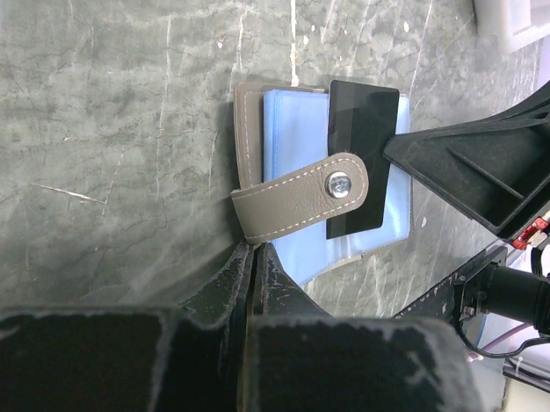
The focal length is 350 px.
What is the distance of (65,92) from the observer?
0.103 meters

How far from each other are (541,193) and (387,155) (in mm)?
84

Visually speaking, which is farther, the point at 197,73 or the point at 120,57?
the point at 197,73

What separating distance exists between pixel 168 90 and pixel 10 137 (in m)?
0.052

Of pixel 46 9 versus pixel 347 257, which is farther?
pixel 347 257

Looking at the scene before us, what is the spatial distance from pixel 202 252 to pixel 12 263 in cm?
6.5

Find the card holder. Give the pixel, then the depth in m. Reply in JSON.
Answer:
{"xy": [292, 127], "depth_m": 0.150}

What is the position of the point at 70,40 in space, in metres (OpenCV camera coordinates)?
(-0.062, -0.050, 0.103)

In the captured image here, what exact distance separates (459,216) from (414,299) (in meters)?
0.119

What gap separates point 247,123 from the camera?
0.454 ft

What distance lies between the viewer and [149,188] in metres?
0.126

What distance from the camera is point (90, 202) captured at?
11.2 cm

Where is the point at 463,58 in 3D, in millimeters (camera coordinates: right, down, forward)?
(178, -140, 324)

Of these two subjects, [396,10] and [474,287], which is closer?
[396,10]

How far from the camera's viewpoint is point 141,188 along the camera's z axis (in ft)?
0.405

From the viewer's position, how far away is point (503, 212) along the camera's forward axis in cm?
19.5

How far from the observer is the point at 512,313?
41.2 cm

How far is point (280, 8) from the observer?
0.159 metres
